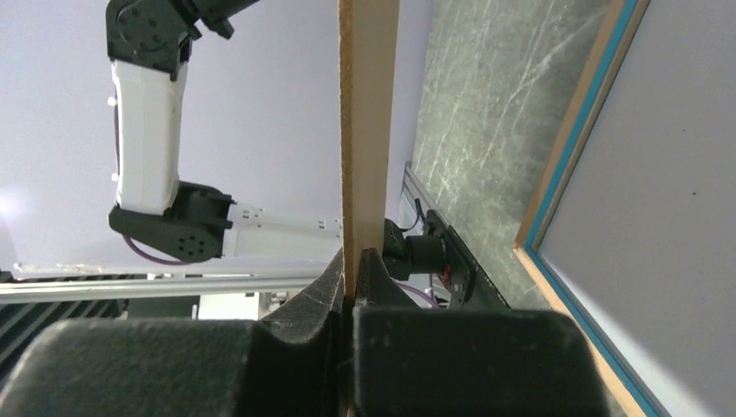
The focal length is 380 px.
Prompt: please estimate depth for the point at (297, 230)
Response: 52.5cm.

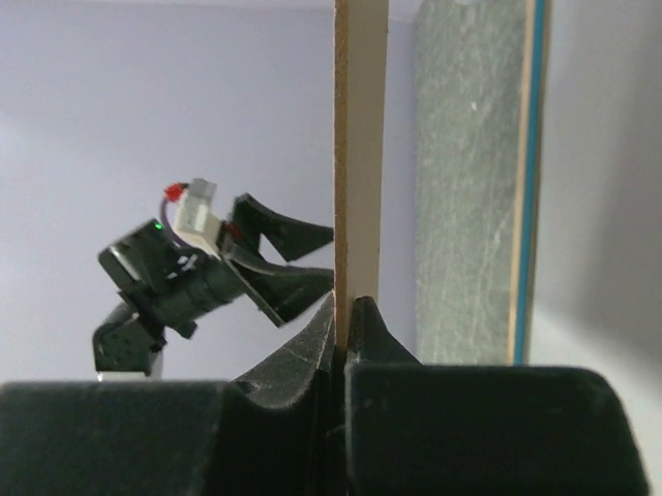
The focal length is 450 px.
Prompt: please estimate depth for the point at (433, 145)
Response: 75.0cm.

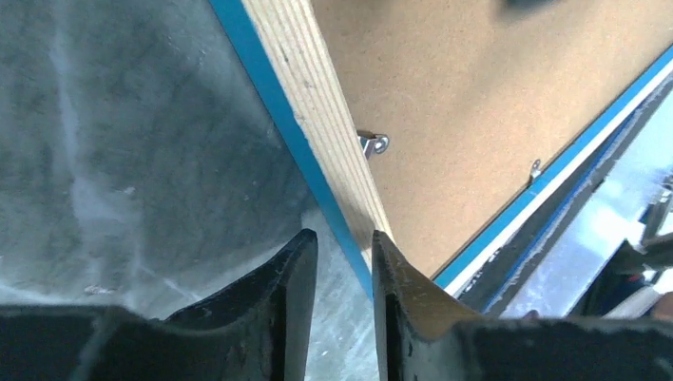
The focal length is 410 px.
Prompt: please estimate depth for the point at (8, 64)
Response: 8.0cm.

